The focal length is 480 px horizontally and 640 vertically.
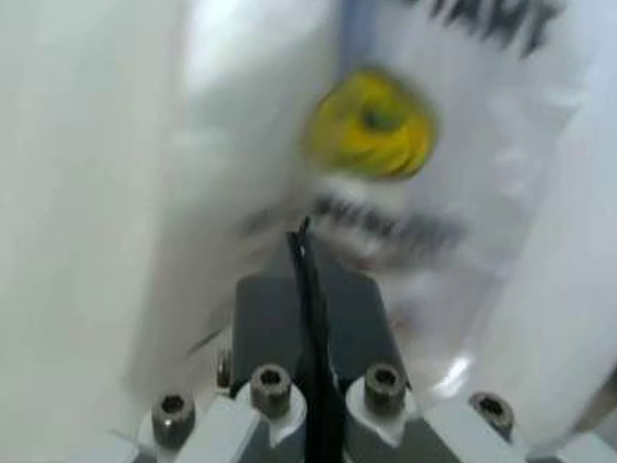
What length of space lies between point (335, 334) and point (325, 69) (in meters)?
0.216

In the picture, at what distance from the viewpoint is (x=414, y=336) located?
0.440 m

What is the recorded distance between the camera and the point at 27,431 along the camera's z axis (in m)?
0.389

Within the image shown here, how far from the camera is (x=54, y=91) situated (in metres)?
0.288

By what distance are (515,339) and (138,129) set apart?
45.2 cm

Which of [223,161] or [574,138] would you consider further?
[574,138]

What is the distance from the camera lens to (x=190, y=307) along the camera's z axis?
298 mm

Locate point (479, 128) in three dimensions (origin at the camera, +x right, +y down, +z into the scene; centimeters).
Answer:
(12.5, -5.6, 37.2)

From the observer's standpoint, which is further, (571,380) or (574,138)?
(571,380)

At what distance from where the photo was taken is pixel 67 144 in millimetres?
304

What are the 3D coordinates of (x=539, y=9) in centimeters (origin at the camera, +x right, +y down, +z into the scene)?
(15.4, -11.1, 34.7)

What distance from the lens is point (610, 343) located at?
2.110ft

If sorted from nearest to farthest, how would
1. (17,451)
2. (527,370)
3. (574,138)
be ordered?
(17,451), (574,138), (527,370)

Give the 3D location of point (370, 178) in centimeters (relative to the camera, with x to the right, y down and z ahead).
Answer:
(4.6, -2.9, 37.4)

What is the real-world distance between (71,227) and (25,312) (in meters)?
0.068

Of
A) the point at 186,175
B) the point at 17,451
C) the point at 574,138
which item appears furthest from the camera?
the point at 574,138

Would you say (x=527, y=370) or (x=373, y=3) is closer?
(x=373, y=3)

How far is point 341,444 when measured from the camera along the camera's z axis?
9.5cm

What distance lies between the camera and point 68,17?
0.275 metres

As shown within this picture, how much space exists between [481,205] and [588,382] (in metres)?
0.392

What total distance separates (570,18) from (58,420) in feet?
1.519

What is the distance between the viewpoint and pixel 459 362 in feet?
1.482

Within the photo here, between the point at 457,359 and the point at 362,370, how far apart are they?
1.246 ft
